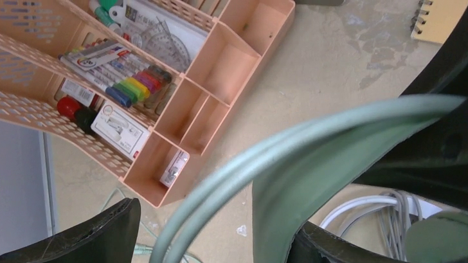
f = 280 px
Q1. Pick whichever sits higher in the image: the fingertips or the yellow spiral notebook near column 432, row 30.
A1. the yellow spiral notebook near column 432, row 30

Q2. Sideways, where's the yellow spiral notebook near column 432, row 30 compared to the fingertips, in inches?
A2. 11.4 in right

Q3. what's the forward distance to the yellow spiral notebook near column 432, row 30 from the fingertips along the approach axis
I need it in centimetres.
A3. ~27.7 cm

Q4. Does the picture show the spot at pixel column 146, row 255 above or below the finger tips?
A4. below

